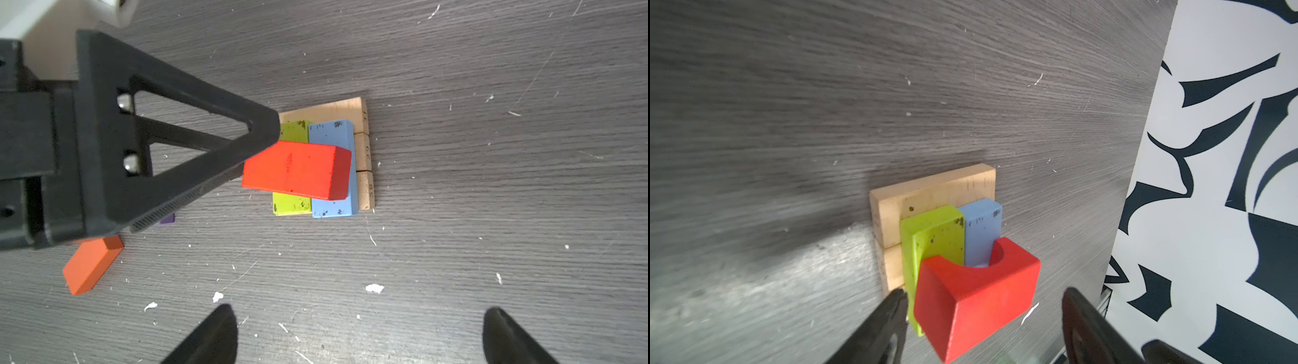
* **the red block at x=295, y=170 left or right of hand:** left
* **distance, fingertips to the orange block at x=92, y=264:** 33.1 cm
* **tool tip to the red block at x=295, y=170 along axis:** 9.4 cm
